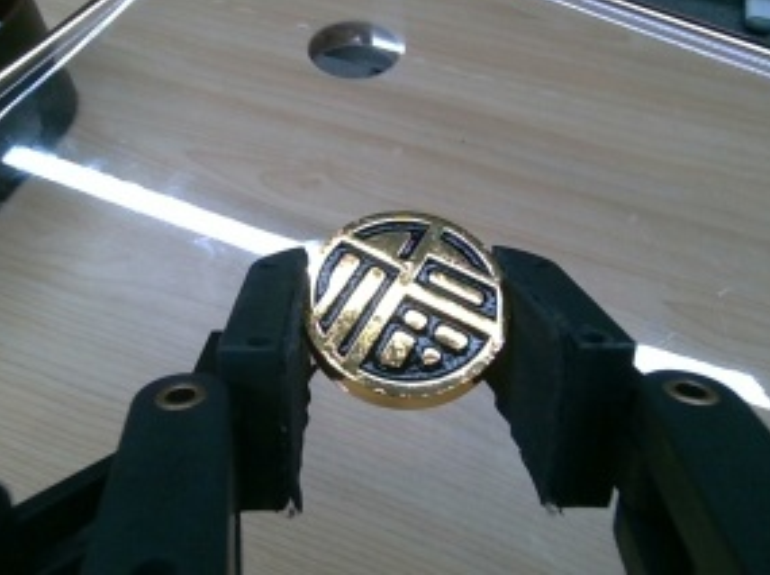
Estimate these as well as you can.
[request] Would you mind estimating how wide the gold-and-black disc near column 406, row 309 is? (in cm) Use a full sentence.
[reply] To grasp the gold-and-black disc near column 406, row 309, the gripper must open about 3 cm.
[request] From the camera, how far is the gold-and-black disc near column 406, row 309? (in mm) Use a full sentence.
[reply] In camera coordinates, the gold-and-black disc near column 406, row 309 has a depth of 90 mm.
